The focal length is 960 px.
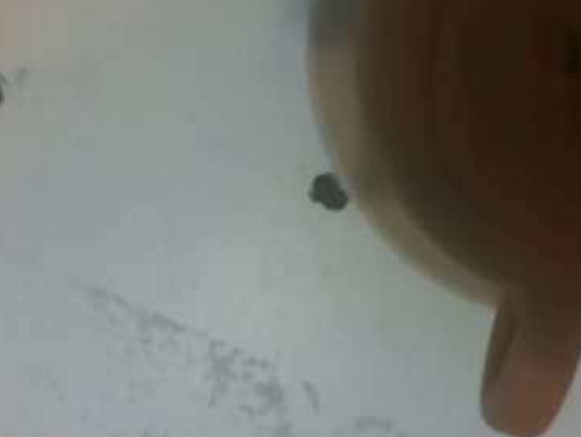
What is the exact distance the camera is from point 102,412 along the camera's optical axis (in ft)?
0.750

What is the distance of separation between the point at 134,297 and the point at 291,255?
38 mm

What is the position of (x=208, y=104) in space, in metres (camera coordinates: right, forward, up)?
(-0.017, 0.205, 0.024)

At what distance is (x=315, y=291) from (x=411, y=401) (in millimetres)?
33

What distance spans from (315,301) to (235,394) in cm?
3.0

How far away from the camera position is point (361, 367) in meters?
0.214

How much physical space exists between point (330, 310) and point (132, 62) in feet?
0.223

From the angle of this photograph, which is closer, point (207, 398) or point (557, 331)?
point (557, 331)

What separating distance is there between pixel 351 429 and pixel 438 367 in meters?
0.025

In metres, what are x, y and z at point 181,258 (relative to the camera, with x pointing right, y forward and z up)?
(-0.024, 0.215, -0.009)

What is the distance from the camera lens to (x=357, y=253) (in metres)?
0.207

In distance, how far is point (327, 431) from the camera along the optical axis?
8.65 inches

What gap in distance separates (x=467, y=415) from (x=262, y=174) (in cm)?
7.0

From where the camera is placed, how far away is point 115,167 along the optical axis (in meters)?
0.212

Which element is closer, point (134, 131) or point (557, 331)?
point (557, 331)

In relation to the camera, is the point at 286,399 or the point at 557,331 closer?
the point at 557,331

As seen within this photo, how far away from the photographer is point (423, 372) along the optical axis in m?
0.212

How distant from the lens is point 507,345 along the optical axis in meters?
0.152

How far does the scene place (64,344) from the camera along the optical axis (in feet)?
0.741

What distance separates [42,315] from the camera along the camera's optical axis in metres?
0.225

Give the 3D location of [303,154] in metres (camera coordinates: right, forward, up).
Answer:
(0.003, 0.204, 0.013)
